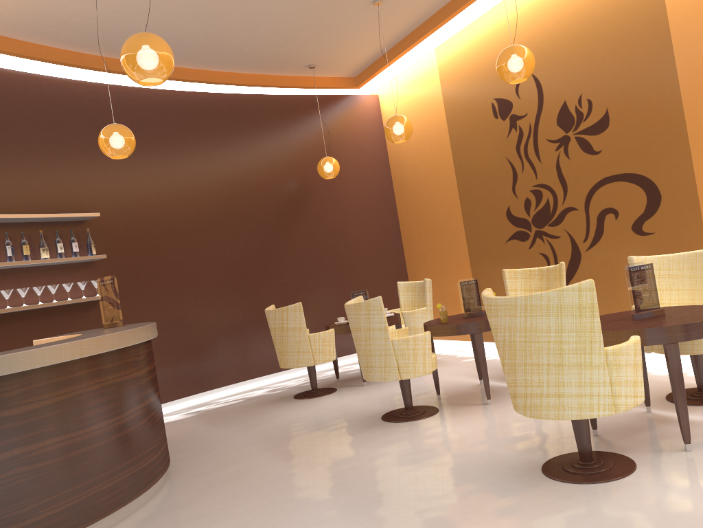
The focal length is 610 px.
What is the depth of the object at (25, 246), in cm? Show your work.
Edge pixels: (23, 231), (26, 260)
Physical size ≈ 28.2 cm
Size in pixels = √((26 - 23)² + (260 - 231)²) = 29 px
Distance from the camera = focal length · physical size / size in pixels = 610 · 28.2 / 29 = 593.2 cm
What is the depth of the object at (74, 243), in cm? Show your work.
Edge pixels: (72, 230), (76, 257)
Physical size ≈ 28.0 cm
Size in pixels = √((76 - 72)² + (257 - 230)²) = 27 px
Distance from the camera = focal length · physical size / size in pixels = 610 · 28.0 / 27 = 632.6 cm
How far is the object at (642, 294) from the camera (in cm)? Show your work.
Edge pixels: (638, 263), (649, 317)
Physical size ≈ 32.7 cm
Size in pixels = √((649 - 638)² + (317 - 263)²) = 55 px
Distance from the camera = focal length · physical size / size in pixels = 610 · 32.7 / 55 = 362.7 cm
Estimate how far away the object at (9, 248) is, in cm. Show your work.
Edge pixels: (6, 232), (10, 262)
Physical size ≈ 28.4 cm
Size in pixels = √((10 - 6)² + (262 - 232)²) = 30 px
Distance from the camera = focal length · physical size / size in pixels = 610 · 28.4 / 30 = 577.5 cm
